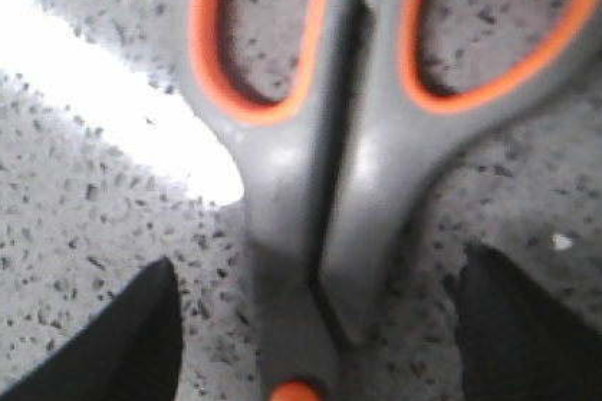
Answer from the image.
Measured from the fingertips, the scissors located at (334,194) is 2.3cm away.
